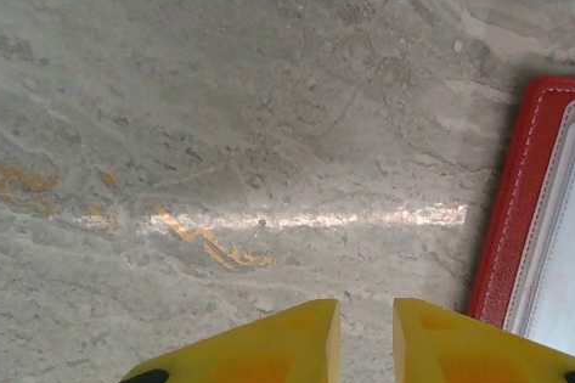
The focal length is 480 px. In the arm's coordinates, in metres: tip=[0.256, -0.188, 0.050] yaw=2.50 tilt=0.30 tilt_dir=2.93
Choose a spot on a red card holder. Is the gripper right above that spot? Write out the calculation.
Red card holder: at (550, 95)
Going straight down, the gripper lands at: (327, 233)
Offset right in the picture ≈ 0.058 m
Offset up in the picture ≈ 0.036 m
Picture right, in the arm's axes = (cos(yaw), sin(yaw)) = (cos(2.50), sin(2.50)) = (-0.801, 0.598)
Picture up, in the arm's axes = (-sin(yaw), cos(yaw)) = (-0.598, -0.801)
Move = offset right × picture right + offset up × picture up = 0.058 × (-0.801, 0.598) + 0.036 × (-0.598, -0.801) = (-0.068, 0.006) m
Target = tip + move = (0.256, -0.188) + (-0.068, 0.006) = (0.188, -0.182) m
Distance to move = √((-0.068)² + 0.006²) = 0.068 m
Lined up (within 0.02 m)? 0.068 ≥ 0.02, so no
